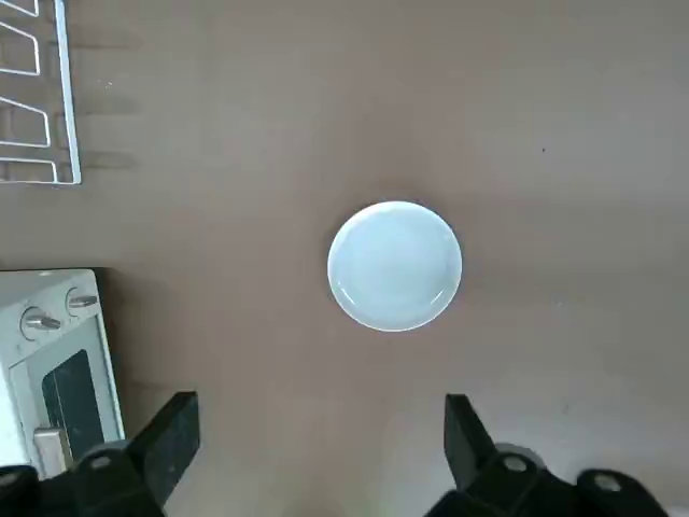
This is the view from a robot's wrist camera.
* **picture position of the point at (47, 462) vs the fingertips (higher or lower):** lower
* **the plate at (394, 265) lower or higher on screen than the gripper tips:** higher
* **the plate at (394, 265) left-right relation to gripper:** right
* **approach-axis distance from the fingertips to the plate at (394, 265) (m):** 0.443
